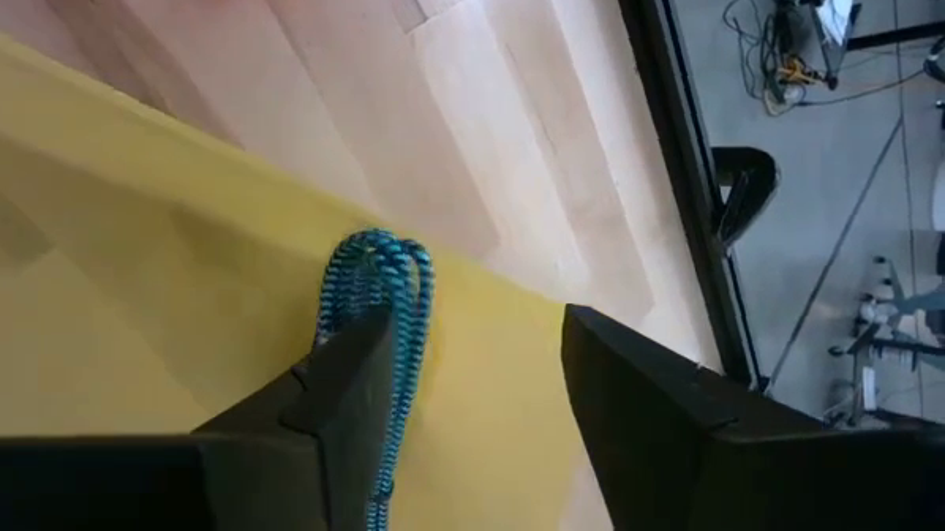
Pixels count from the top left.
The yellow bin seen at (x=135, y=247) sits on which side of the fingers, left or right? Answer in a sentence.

For the yellow bin, it's left.

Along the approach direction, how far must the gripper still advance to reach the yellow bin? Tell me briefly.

Around 4.4 cm forward.

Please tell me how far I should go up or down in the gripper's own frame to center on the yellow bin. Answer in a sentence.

Offset is 0.2 cm up.

